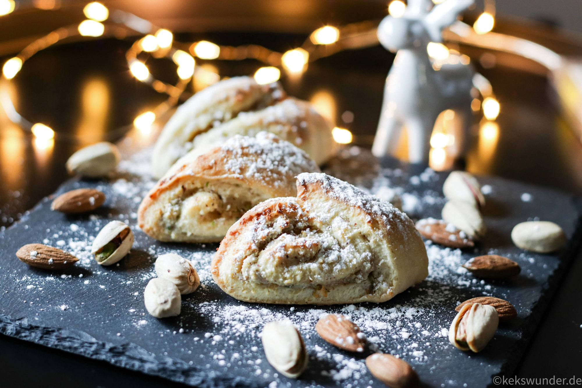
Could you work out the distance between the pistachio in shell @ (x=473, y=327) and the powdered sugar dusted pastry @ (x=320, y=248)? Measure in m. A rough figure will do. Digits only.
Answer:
0.06
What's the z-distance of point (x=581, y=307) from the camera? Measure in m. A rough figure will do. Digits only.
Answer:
0.33
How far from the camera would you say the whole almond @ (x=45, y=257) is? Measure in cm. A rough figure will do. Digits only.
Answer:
32
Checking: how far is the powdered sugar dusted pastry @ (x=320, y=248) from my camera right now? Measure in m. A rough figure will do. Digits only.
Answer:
0.31
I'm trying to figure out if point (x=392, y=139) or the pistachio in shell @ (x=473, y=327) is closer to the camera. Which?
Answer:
pistachio in shell @ (x=473, y=327)
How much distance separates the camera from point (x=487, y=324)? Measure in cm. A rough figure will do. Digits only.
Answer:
29
